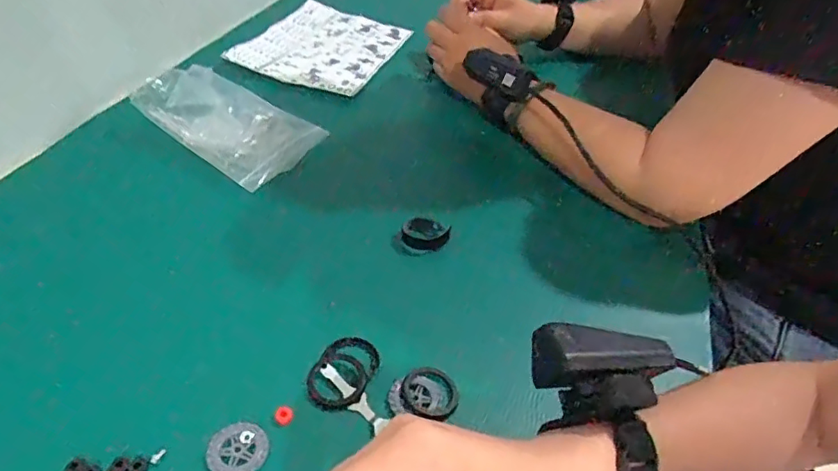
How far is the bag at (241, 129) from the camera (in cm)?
52.5
